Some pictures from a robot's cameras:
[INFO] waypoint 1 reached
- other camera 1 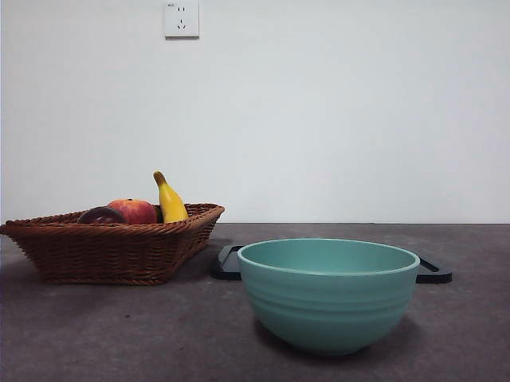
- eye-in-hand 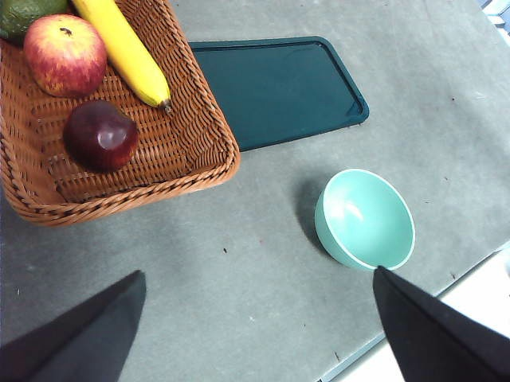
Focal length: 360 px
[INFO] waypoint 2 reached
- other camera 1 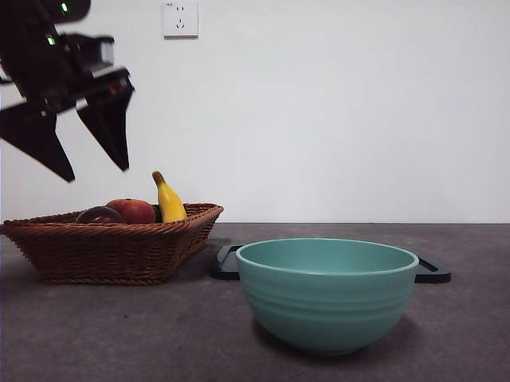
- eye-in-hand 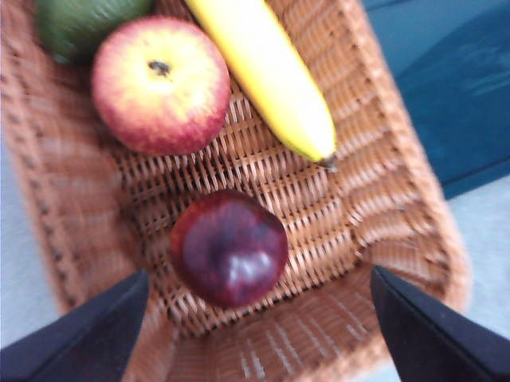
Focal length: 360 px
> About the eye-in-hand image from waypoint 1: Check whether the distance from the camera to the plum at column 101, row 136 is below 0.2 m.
No.
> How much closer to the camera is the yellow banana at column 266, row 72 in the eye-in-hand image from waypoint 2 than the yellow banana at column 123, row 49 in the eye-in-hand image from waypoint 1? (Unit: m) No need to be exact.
0.17 m.
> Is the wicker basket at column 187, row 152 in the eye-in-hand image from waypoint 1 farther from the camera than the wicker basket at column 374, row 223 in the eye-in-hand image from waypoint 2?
Yes.
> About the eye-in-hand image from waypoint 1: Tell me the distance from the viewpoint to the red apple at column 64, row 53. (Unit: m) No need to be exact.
0.32 m.
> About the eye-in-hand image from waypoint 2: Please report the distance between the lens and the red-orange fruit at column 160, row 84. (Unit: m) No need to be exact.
0.17 m.
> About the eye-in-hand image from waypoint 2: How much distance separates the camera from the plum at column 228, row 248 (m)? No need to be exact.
0.17 m.
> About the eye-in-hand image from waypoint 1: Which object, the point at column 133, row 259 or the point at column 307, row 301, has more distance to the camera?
The point at column 307, row 301.
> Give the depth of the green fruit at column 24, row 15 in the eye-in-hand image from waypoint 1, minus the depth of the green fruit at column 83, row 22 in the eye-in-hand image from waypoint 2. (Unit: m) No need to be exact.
0.15 m.
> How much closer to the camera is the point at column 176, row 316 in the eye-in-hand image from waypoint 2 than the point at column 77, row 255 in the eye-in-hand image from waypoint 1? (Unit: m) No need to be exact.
0.10 m.
